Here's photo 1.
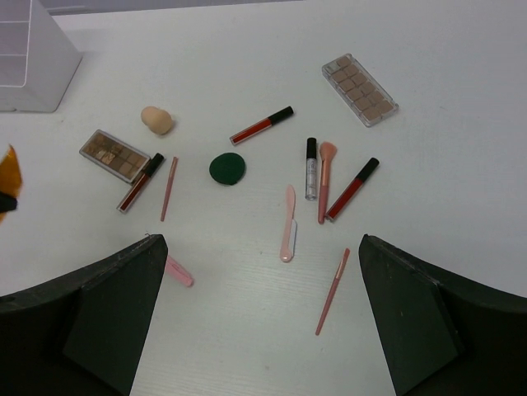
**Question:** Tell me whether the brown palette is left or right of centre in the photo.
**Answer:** Left

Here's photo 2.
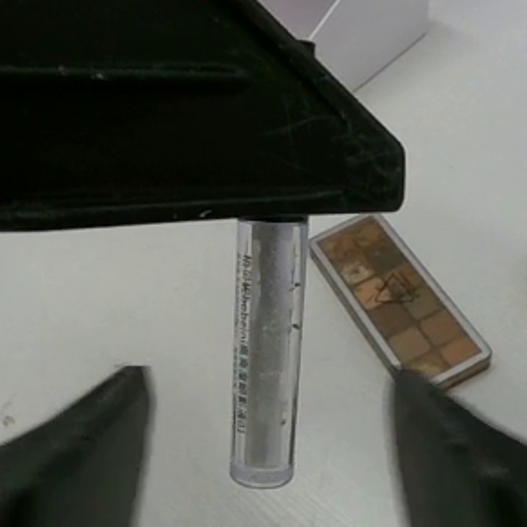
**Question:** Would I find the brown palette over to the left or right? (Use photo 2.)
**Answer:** Right

